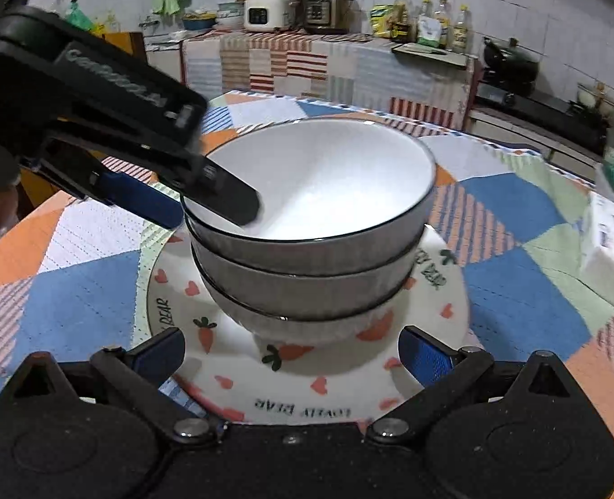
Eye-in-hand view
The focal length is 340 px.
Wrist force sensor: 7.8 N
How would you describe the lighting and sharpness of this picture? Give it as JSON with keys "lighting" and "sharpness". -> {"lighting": "bright indoor light", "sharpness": "somewhat soft, with the main scene still clear"}
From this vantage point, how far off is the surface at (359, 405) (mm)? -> About 157 mm.
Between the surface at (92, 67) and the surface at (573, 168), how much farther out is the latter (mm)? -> About 898 mm.
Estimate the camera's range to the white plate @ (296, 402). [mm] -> About 163 mm.
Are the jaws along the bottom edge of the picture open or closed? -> Open, spread wide apart
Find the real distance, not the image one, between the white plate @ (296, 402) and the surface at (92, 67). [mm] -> About 171 mm.
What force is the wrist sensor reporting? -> The wrist sensor is reporting 7.8 N.
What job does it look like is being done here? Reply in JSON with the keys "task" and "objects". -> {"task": "handling or stacking tableware", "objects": ["bowls", "plate"]}
